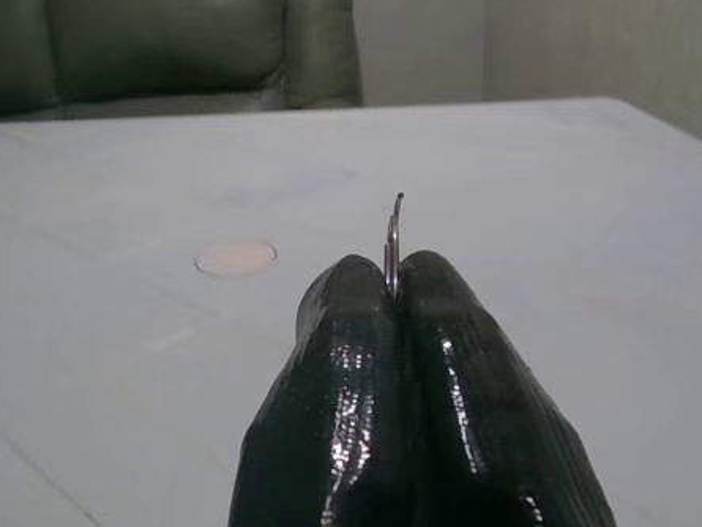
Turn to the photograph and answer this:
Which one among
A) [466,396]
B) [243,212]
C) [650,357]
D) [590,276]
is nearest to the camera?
[466,396]

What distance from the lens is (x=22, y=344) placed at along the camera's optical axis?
0.31 meters

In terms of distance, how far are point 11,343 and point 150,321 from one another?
0.07 metres

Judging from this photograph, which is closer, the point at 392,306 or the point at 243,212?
the point at 392,306

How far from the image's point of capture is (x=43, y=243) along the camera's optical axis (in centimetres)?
42.5

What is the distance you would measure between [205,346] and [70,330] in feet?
0.25

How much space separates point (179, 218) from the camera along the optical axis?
0.46 metres

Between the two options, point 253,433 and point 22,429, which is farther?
point 22,429

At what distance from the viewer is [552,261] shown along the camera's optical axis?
0.37m

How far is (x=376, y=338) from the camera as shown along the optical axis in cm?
7.2

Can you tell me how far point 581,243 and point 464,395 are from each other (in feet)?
1.16

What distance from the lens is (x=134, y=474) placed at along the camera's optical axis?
0.771 feet

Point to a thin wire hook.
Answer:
(392, 237)

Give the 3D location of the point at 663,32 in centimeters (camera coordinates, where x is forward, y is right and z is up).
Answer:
(81.2, 39.2, 29.1)

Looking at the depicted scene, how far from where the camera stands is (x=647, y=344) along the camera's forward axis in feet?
0.97

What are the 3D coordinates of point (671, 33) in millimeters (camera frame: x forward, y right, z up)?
(802, 397, 285)

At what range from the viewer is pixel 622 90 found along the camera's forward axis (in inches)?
35.60
